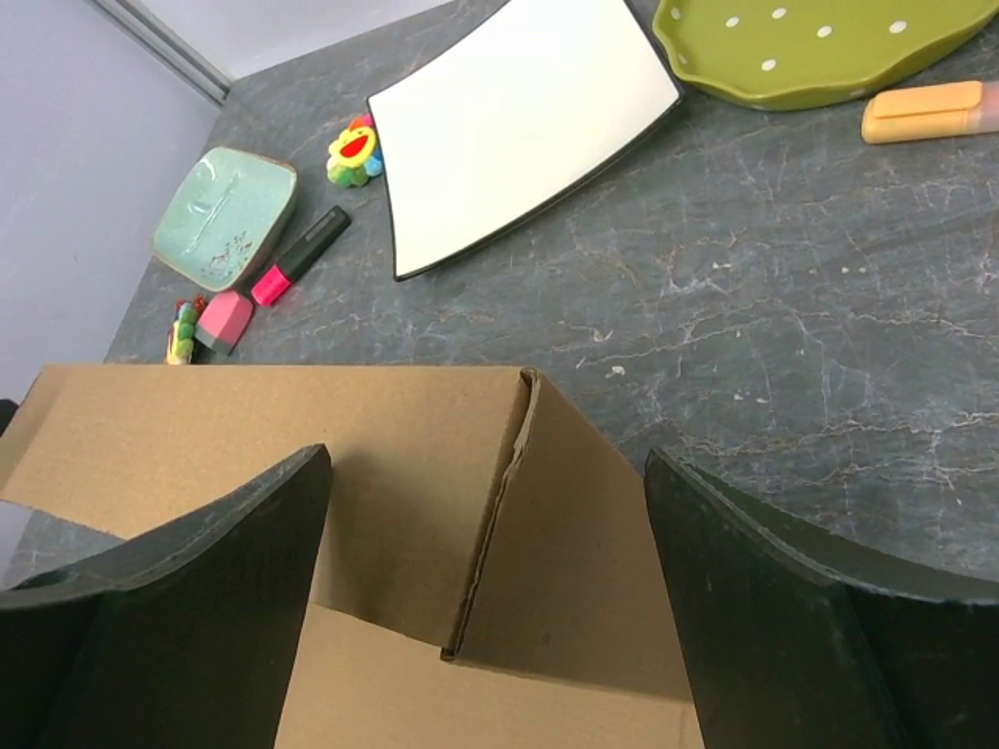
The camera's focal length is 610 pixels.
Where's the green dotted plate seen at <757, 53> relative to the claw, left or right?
right
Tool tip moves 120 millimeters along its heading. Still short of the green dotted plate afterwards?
yes
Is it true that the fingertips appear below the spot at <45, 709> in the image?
no
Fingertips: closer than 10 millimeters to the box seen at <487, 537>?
no
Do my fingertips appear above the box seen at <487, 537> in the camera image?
yes
